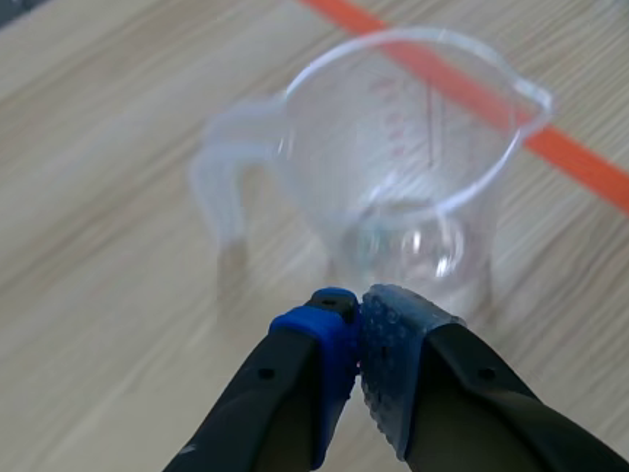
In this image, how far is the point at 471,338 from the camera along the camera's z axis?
9.7 centimetres

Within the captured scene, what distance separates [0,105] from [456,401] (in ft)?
1.312

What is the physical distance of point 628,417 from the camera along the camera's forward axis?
0.225m

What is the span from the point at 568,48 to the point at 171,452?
0.309 m

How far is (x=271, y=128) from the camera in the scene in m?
0.234

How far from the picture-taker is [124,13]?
426mm

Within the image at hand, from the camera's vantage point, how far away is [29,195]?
342mm

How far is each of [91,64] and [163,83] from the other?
0.205ft

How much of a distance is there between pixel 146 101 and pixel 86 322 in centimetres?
15.4

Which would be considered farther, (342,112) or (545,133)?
(545,133)

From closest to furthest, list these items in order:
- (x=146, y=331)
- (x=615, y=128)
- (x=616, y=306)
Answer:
(x=616, y=306) → (x=146, y=331) → (x=615, y=128)

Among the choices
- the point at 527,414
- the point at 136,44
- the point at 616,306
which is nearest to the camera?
the point at 527,414

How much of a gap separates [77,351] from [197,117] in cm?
15.7

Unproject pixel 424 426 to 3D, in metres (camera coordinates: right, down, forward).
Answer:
(0.020, 0.034, 0.100)

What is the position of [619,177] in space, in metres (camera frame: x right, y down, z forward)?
(0.152, -0.029, 0.288)

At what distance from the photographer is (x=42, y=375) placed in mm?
276

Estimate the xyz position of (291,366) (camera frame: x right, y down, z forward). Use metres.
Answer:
(-0.004, 0.021, 0.091)

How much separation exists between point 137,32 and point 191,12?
40mm

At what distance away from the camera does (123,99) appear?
376 millimetres

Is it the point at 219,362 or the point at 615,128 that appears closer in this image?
the point at 219,362

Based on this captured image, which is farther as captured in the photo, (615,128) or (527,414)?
(615,128)

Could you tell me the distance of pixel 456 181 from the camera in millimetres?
302

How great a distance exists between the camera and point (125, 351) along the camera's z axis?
276 millimetres
